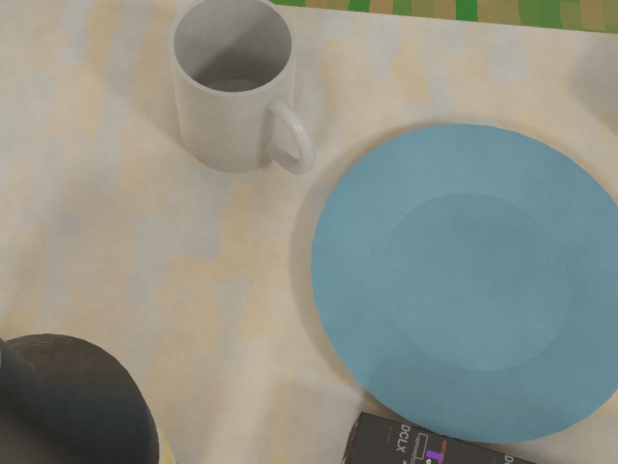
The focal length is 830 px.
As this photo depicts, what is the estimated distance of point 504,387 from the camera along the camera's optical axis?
1.579 ft

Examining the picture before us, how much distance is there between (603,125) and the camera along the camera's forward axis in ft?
1.87

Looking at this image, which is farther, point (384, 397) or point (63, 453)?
point (384, 397)

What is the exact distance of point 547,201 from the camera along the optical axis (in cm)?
53.2

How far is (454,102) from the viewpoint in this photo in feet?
1.87

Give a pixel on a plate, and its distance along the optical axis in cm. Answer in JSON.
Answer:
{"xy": [472, 282], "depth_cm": 51.2}

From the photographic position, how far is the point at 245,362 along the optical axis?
0.49 m

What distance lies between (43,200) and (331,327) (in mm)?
198

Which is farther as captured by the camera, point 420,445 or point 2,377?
point 420,445

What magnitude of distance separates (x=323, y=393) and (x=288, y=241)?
0.322 ft

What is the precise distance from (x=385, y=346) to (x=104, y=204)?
19.6 centimetres

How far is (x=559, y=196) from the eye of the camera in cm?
53.2

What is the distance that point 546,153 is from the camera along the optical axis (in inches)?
21.22

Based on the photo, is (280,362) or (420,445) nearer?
(420,445)

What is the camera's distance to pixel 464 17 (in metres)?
1.40

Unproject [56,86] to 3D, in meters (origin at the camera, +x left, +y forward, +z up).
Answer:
(0.169, 0.555, 0.097)

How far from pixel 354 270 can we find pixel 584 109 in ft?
0.68

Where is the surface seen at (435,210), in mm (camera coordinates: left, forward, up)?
(-81, 530, 14)
